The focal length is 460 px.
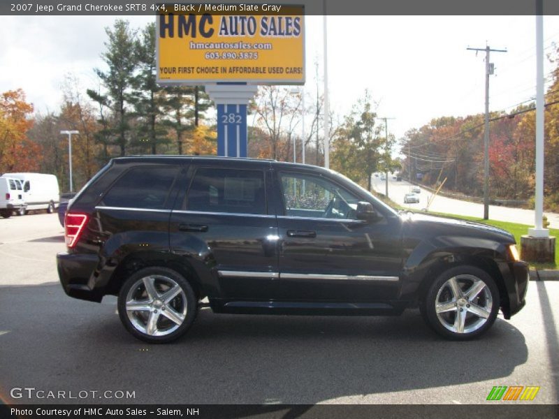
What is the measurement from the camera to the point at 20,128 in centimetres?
4791

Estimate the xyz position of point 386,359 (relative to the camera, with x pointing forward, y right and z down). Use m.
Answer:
(4.34, 1.00, 1.41)

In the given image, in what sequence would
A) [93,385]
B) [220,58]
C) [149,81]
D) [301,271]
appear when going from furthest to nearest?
[149,81]
[220,58]
[301,271]
[93,385]

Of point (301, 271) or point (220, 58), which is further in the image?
point (220, 58)

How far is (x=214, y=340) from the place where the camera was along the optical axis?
16.0 ft

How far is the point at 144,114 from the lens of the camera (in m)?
39.9

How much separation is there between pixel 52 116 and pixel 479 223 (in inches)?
2263

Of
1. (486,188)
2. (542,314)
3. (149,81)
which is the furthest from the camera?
(149,81)

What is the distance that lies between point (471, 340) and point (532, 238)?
201 inches

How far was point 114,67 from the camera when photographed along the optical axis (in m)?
41.6

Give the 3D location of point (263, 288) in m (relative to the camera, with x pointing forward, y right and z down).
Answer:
(4.68, -0.17, 0.80)

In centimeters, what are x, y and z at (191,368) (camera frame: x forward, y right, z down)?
(411, -78, 141)

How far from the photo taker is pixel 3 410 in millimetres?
3354

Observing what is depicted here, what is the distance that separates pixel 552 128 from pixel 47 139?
55219 millimetres

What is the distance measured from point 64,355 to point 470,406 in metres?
3.57

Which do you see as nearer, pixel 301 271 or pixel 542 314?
pixel 301 271

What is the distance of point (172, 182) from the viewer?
16.0ft

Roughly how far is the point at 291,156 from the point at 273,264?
50.0 m

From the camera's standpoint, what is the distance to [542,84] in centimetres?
888

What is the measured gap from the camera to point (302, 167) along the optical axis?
5.01 meters

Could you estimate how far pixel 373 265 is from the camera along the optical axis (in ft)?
15.4

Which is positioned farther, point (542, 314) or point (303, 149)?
point (303, 149)

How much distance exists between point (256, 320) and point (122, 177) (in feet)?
7.62
